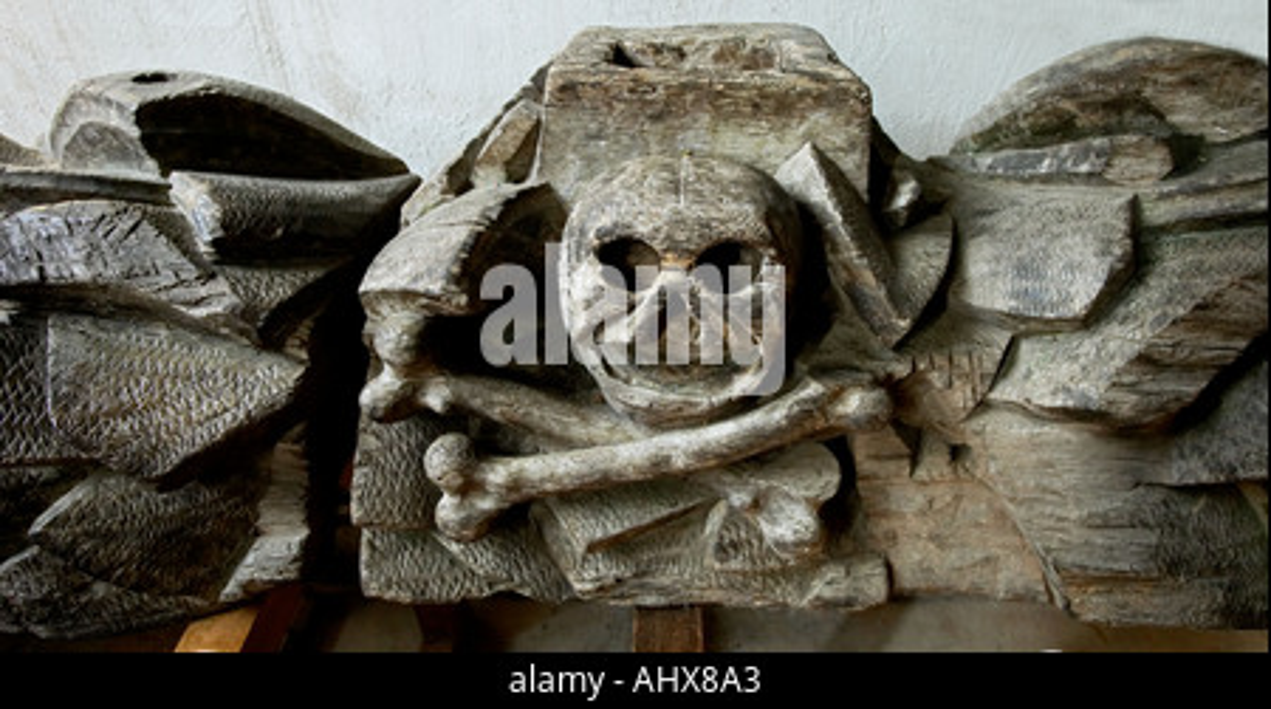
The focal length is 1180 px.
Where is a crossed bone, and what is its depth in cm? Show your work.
Pixel: (628, 453)
Edge pixels: (425, 459), (888, 413)
Apparent span = √((888 - 425)² + (459 - 413)²) = 465 px
Actual span ≈ 38.6 cm
Depth = focal length · actual span / apparent span = 1180 · 38.6 / 465 = 98.0 cm
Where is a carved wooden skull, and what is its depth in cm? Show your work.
Pixel: (673, 286)
Edge pixels: (659, 425), (696, 156)
Apparent span = √((696 - 659)² + (425 - 156)²) = 272 px
Actual span ≈ 20.6 cm
Depth = focal length · actual span / apparent span = 1180 · 20.6 / 272 = 89.4 cm
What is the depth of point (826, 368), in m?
0.954
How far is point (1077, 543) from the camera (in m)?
0.959
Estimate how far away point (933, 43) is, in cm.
130.0
